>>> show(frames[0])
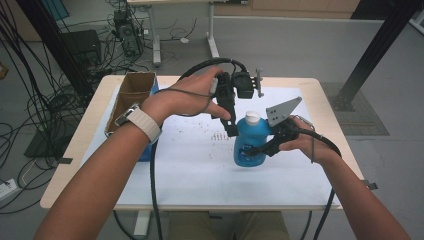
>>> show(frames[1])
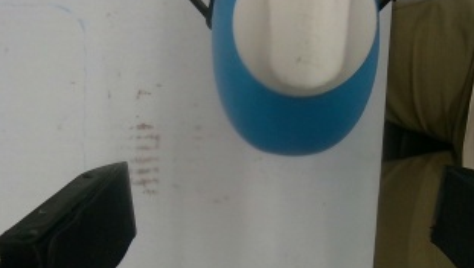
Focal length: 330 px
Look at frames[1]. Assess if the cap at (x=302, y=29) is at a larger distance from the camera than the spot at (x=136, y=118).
No.
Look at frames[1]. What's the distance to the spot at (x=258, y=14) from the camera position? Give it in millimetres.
Roughly 72 mm.
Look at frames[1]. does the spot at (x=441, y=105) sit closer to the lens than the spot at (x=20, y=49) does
No.
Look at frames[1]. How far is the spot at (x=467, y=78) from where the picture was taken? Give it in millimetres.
Estimated at 390 mm.
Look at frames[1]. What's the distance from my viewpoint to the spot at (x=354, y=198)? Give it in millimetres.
Estimated at 324 mm.
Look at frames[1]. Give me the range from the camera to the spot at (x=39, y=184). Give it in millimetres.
Somewhere near 344 mm.
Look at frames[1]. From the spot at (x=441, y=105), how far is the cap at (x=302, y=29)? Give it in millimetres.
Approximately 424 mm.
